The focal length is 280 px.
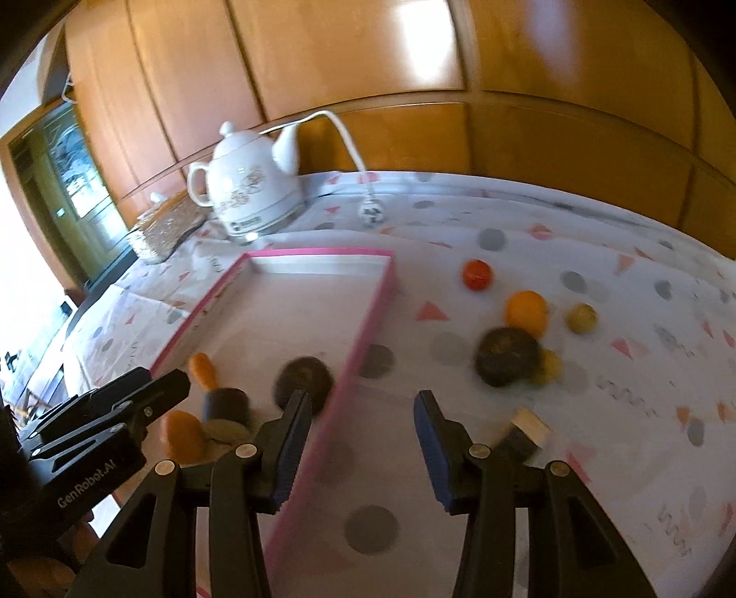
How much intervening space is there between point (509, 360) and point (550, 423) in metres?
0.055

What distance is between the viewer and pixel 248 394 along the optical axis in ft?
0.682

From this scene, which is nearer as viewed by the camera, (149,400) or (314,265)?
(149,400)

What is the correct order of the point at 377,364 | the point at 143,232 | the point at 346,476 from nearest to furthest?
the point at 346,476, the point at 377,364, the point at 143,232

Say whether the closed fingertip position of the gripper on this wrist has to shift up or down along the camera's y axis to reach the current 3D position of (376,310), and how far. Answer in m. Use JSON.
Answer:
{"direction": "up", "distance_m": 0.044}

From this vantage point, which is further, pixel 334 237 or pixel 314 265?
pixel 334 237

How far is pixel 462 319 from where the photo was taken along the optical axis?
22.2 cm

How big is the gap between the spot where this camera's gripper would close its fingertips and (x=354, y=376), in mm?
65

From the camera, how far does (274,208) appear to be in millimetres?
394

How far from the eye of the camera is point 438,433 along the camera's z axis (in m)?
0.087

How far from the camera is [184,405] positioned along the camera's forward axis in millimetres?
210

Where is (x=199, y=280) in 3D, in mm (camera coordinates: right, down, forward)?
(-236, -58, 363)

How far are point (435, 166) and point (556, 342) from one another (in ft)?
1.080

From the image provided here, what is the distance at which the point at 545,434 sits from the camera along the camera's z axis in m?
0.124

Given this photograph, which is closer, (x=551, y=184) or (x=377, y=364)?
(x=377, y=364)

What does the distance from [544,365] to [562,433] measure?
49mm

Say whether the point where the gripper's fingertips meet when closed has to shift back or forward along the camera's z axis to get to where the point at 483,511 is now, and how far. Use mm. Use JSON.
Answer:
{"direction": "back", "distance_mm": 78}

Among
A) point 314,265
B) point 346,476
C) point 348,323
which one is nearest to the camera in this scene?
point 346,476

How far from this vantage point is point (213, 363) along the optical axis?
0.786ft

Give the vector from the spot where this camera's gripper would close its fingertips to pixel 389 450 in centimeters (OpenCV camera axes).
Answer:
(1.6, 4.4, 3.2)

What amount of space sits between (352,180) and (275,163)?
0.128 metres

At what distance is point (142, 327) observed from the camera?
32.8cm

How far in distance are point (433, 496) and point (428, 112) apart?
0.453 meters

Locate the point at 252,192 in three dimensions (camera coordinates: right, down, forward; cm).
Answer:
(-15.8, -18.5, 36.0)

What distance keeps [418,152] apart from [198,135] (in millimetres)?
536

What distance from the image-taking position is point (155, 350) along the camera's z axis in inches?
11.11

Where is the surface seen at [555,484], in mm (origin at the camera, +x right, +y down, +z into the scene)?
(54, 46, 55)
